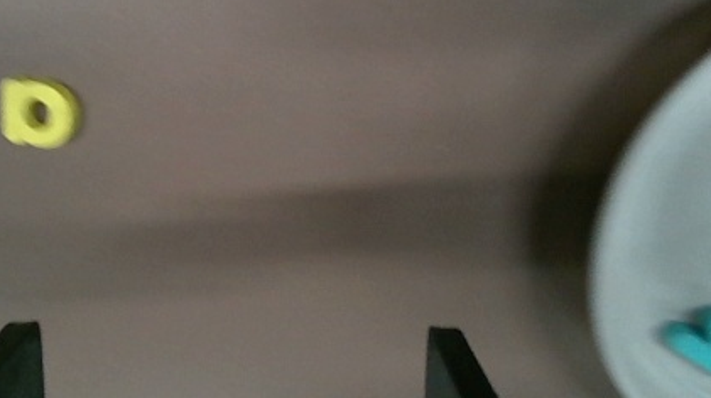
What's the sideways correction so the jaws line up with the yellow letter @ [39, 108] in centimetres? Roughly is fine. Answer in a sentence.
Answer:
The left/right displacement of the yellow letter @ [39, 108] relative to the tool tip is 8 cm left.
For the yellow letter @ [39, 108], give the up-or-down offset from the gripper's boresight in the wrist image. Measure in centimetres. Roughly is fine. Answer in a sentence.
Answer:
Aligning the fingers with the yellow letter @ [39, 108], as seen in the wrist camera, takes a vertical move of 5 cm up.
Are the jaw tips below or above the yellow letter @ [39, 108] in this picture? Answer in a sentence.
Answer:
The jaw tips appear below the yellow letter @ [39, 108] in the picture.
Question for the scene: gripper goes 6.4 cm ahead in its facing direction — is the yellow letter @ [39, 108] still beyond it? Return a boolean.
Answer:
true
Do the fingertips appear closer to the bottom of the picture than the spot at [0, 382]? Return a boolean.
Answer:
False.
